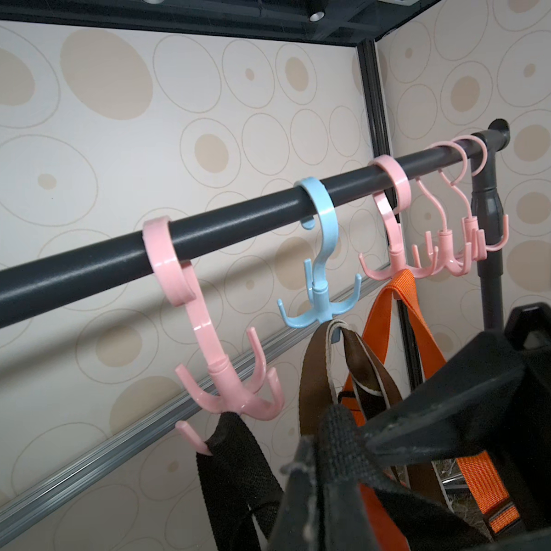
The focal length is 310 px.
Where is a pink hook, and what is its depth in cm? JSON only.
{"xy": [175, 274], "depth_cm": 12.9}
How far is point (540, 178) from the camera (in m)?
0.568
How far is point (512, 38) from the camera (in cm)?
52.5
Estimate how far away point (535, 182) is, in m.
0.575
